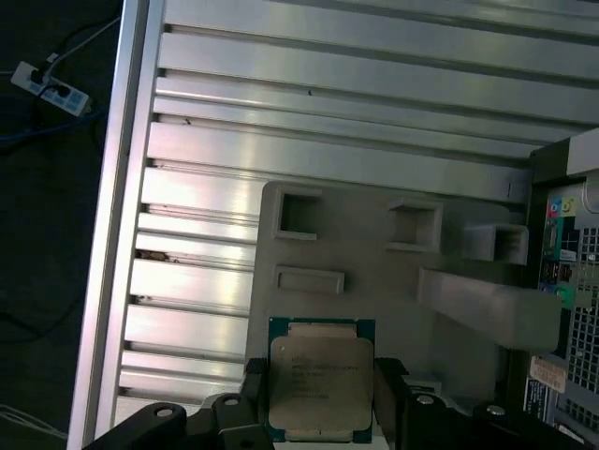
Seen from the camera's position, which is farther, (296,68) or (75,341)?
(75,341)

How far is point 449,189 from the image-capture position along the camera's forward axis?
0.33 m

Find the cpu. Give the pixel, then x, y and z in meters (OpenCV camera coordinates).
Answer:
(320,380), at (0.009, 0.062, 0.153)

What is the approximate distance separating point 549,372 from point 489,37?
0.941ft

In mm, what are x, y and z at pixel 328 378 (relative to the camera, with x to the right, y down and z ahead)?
(12, 61, 153)

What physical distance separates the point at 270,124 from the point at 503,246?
218 mm

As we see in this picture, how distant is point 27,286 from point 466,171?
4.186ft

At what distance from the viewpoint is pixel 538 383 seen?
0.968 ft

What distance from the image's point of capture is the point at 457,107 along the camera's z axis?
32.8 cm

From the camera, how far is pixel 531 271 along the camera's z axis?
1.011 feet

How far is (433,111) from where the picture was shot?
0.33 m

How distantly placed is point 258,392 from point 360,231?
0.21 metres

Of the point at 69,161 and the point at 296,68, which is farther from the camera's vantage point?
the point at 69,161

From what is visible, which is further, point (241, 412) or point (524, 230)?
point (524, 230)

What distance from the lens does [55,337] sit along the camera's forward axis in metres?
1.12

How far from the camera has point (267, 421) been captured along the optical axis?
0.15 metres

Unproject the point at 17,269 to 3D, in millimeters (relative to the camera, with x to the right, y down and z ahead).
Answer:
(-856, 119, 1118)

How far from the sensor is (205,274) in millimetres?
319
